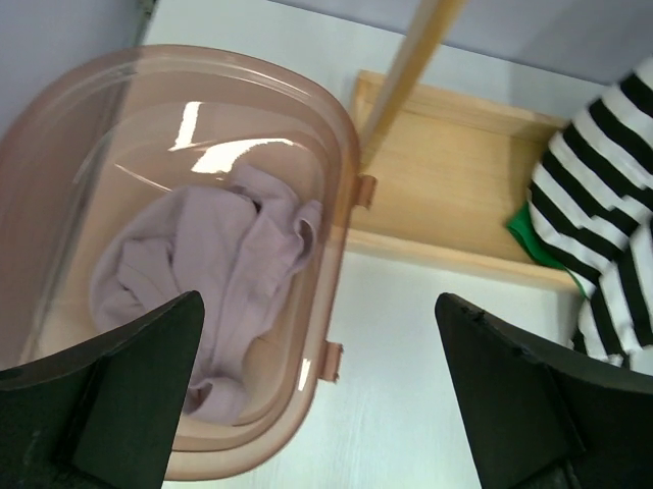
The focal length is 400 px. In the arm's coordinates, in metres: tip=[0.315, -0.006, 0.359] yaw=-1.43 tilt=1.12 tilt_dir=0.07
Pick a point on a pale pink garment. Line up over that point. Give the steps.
Pale pink garment: pixel (224, 255)
Where the gripper would land: (284, 332)
Offset right in the picture: about -0.071 m
Offset up in the picture: about 0.080 m
Picture right, in the arm's axes = (cos(yaw), sin(yaw)) = (cos(-1.43), sin(-1.43)) = (0.140, -0.990)
Picture up, in the arm's axes = (-sin(yaw), cos(yaw)) = (0.990, 0.140)
Move = offset right * picture right + offset up * picture up = -0.071 * (0.140, -0.990) + 0.080 * (0.990, 0.140) = (0.069, 0.081) m
New position = tip + move = (0.315, -0.006) + (0.069, 0.081) = (0.384, 0.075) m
Length of the move = sqrt(0.069^2 + 0.081^2) = 0.106 m
Lined up before the move (within 0.02 m)? 0.106 >= 0.02, so no
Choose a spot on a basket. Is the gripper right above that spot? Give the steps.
Basket: pixel (342, 182)
Where the gripper would land: (284, 332)
Offset right in the picture: about 0.054 m
Offset up in the picture: about 0.158 m
Picture right, in the arm's axes = (cos(yaw), sin(yaw)) = (cos(-1.43), sin(-1.43)) = (0.140, -0.990)
Picture up, in the arm's axes = (-sin(yaw), cos(yaw)) = (0.990, 0.140)
Move = offset right * picture right + offset up * picture up = 0.054 * (0.140, -0.990) + 0.158 * (0.990, 0.140) = (0.164, -0.031) m
New position = tip + move = (0.315, -0.006) + (0.164, -0.031) = (0.479, -0.037) m
Length of the move = sqrt(0.164^2 + (-0.031)^2) = 0.167 m
Lined up (within 0.02 m)? 0.167 >= 0.02, so no
